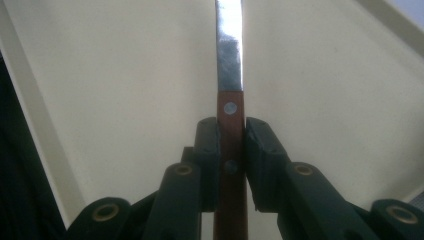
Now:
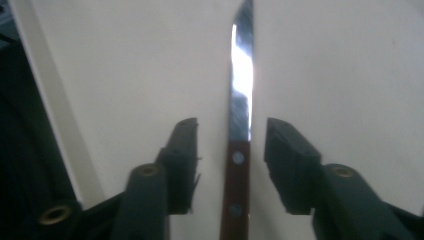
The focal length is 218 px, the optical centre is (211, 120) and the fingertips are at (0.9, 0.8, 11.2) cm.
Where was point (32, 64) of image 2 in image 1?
[13, 79]
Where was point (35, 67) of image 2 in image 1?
[15, 82]
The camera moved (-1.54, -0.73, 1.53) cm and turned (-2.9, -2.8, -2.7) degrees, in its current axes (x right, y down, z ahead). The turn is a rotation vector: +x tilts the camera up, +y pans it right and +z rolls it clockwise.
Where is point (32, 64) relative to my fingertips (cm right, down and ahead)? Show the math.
Match in image 1: (13, 79)
Lens distortion: small
Without the rotation = (13, 79) rotated by (2.9, 2.8, 2.7) degrees = (32, 61)
Disparity in y = 61 - 64 = -3 px, too small to triangulate
Estimated depth: about 14.9 cm
Right of the camera: about -12.4 cm
Down from the camera: about -3.9 cm
Offset = (right, down, depth) - fingertips = (-12.4, -3.9, 14.9) - (0.9, 0.8, 11.2) = (-13.3, -4.7, 3.7) cm
Would the fingertips close on that exact spot? no
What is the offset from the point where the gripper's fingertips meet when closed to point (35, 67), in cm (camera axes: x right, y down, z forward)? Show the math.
Match in image 1: (15, 82)
Lens distortion: small
Without the rotation = (15, 82) rotated by (2.9, 2.8, 2.7) degrees = (34, 64)
Disparity in y = 64 - 67 = -3 px, too small to triangulate
Estimated depth: about 14.8 cm
Right of the camera: about -12.1 cm
Down from the camera: about -3.7 cm
Offset = (right, down, depth) - fingertips = (-12.1, -3.7, 14.8) - (0.9, 0.8, 11.2) = (-13.0, -4.5, 3.6) cm
Would the fingertips close on that exact spot? no
